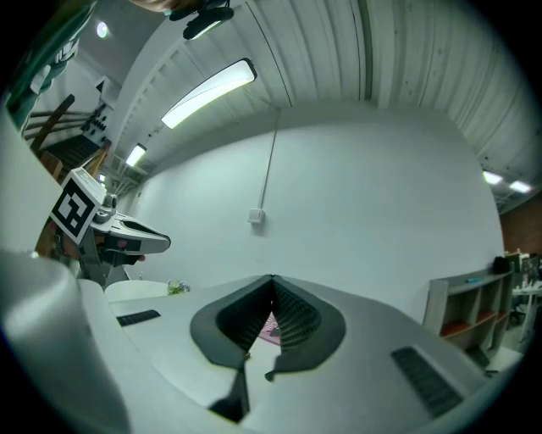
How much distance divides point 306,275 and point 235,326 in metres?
0.599

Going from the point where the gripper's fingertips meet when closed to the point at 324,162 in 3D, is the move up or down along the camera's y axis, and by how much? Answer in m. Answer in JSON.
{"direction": "up", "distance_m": 0.387}

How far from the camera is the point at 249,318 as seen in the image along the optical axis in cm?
7.5

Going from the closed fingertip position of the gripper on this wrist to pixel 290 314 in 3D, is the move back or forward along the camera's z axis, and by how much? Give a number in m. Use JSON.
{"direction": "back", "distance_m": 0.029}

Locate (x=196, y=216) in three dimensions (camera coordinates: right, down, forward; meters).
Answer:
(-0.683, 0.018, 1.034)

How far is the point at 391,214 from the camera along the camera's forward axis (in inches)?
20.33

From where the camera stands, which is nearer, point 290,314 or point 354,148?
point 290,314

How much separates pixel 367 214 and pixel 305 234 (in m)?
0.341

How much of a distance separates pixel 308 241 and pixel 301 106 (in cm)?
131.0

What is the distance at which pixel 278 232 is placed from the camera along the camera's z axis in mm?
714

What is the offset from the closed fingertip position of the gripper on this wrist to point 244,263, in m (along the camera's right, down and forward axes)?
(-0.164, 0.238, 0.618)

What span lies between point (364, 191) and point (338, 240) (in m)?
0.308

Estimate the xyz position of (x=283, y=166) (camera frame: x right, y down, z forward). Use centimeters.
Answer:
(7.2, -33.5, 85.8)

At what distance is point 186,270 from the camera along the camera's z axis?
2.880 ft

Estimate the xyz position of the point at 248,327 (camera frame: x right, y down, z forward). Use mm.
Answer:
(-17, 81, 73)

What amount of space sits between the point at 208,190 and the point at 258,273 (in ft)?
2.791

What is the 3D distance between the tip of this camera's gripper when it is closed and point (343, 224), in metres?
0.613

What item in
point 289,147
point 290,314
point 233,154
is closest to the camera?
point 290,314

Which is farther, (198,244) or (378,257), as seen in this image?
(198,244)

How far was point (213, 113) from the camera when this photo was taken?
4.031ft

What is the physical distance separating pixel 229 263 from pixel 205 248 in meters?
0.256

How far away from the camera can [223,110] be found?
3.946ft

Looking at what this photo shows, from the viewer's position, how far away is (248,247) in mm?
749

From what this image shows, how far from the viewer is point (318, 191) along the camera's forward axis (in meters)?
0.707

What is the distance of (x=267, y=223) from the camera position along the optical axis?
0.757 metres

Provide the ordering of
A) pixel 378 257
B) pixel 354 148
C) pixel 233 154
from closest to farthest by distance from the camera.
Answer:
pixel 378 257 → pixel 354 148 → pixel 233 154
